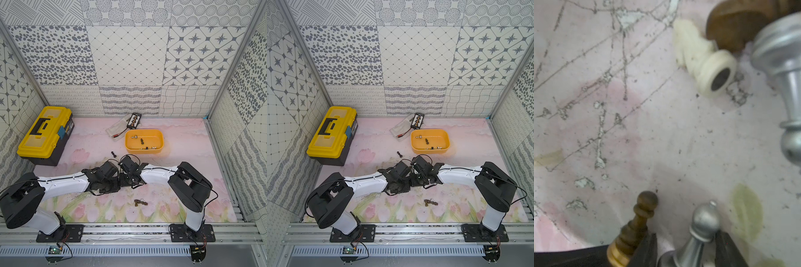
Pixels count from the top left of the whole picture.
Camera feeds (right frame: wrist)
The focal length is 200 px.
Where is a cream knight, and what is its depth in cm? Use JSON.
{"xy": [702, 56], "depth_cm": 7.5}
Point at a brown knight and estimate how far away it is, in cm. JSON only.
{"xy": [740, 19], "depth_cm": 6.6}
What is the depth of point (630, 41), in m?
0.101
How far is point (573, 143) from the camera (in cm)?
12.9
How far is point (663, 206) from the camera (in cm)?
10.8
